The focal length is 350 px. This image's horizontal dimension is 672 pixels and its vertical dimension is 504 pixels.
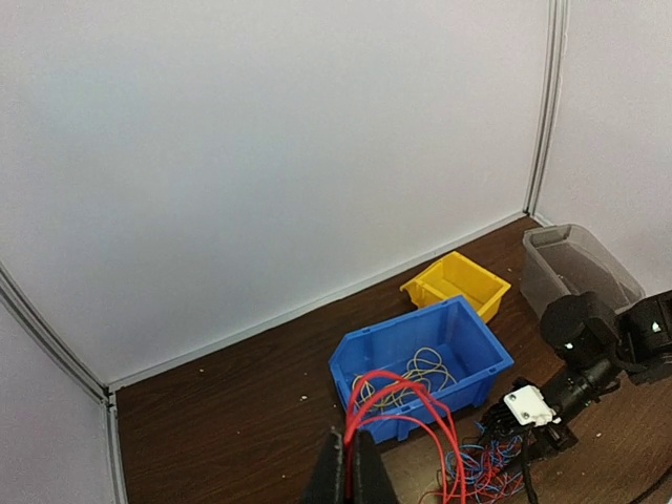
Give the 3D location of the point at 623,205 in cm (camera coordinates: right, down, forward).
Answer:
(65.8, -13.6, 65.1)

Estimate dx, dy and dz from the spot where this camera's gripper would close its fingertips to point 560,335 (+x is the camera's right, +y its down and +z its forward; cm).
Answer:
(20.9, 1.8, 20.4)

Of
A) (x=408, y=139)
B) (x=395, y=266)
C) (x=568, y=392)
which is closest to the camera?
(x=568, y=392)

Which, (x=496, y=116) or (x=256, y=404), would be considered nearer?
(x=256, y=404)

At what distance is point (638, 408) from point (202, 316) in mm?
838

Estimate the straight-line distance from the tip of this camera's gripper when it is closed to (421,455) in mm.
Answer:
457

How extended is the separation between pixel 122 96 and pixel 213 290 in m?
0.373

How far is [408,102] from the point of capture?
58.6 centimetres

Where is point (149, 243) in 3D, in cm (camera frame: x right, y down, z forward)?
(-31.5, -3.2, 51.0)

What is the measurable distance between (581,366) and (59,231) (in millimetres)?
712

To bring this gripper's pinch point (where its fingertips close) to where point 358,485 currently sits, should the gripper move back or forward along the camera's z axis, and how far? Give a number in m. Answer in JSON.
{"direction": "back", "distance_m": 0.029}

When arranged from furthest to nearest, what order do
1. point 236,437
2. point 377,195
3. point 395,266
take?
point 395,266
point 377,195
point 236,437

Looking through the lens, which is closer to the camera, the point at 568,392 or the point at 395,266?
the point at 568,392

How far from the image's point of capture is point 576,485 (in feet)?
1.245

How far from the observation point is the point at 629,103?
0.538m

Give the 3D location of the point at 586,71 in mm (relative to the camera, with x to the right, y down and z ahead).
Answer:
(554, -438, 600)

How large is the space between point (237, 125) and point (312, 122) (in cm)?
12.0

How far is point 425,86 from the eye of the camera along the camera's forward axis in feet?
1.901

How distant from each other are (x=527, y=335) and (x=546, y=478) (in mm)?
280

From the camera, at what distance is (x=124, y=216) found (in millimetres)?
465

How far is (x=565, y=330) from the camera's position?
0.970 feet

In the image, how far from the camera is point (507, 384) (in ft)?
1.762

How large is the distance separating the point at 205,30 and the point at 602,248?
0.780 metres

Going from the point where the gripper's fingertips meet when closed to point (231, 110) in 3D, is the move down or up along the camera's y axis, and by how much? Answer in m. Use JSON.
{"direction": "up", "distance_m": 0.273}

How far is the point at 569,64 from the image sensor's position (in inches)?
24.86

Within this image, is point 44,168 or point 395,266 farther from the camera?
point 395,266

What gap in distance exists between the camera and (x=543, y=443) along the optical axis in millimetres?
309
